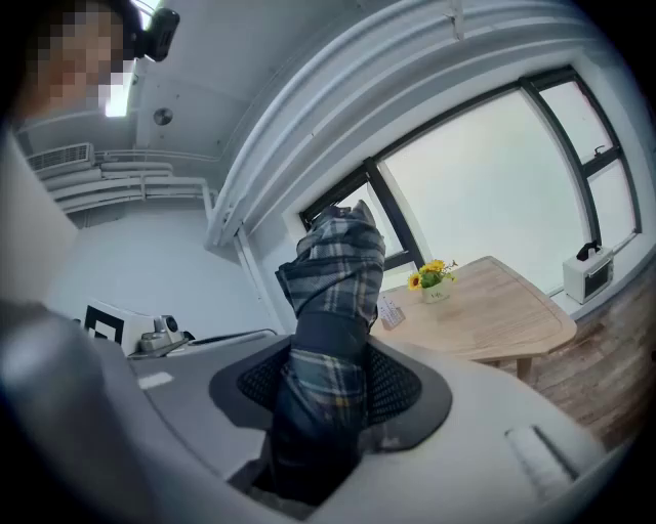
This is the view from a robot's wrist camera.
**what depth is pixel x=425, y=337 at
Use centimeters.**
43

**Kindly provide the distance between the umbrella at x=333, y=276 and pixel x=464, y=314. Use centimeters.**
58

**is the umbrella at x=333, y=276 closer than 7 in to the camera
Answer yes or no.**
yes

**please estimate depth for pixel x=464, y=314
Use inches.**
16

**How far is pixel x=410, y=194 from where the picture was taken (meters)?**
1.12

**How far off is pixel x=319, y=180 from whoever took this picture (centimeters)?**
122

